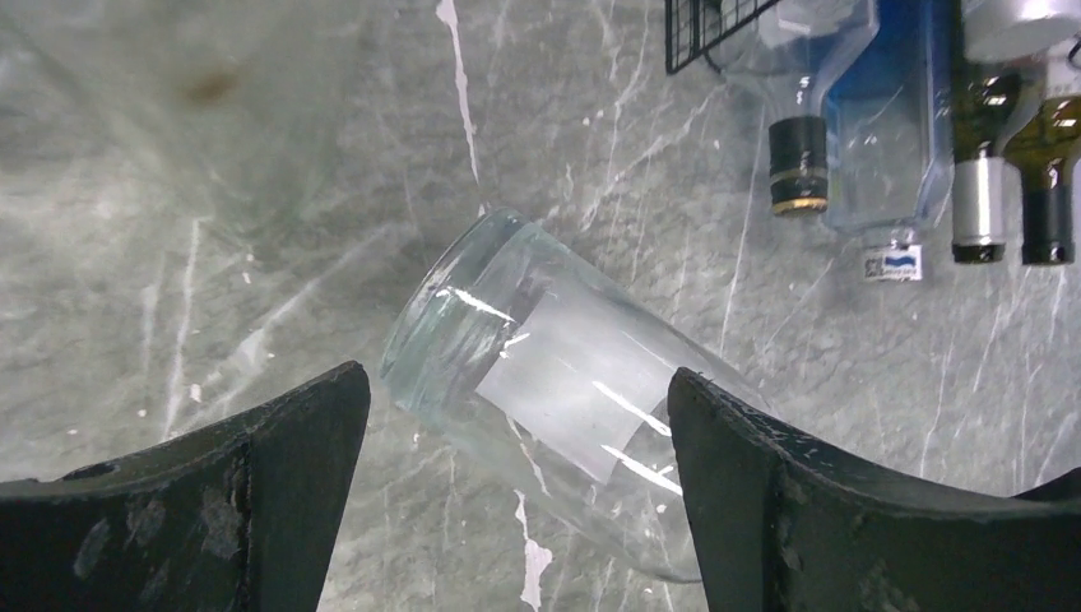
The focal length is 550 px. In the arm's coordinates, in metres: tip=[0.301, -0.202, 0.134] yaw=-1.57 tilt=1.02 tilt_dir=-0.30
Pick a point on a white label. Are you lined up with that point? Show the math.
White label: pixel (891, 262)
Going straight down, the gripper lands at: (412, 359)
Error right in the image ≈ 0.262 m
Error up in the image ≈ 0.058 m
Image right, in the arm's axes = (cos(yaw), sin(yaw)) = (cos(-1.57), sin(-1.57)) = (0.001, -1.000)
Image up, in the arm's axes = (-sin(yaw), cos(yaw)) = (1.000, 0.001)
Move = error right × image right + error up × image up = 0.262 × (0.001, -1.000) + 0.058 × (1.000, 0.001) = (0.058, -0.262) m
New position = tip + move = (0.301, -0.202) + (0.058, -0.262) = (0.359, -0.464) m
Length of the move = √(0.058² + (-0.262)²) = 0.268 m
Lined up (within 0.02 m)? 0.268 ≥ 0.02, so no
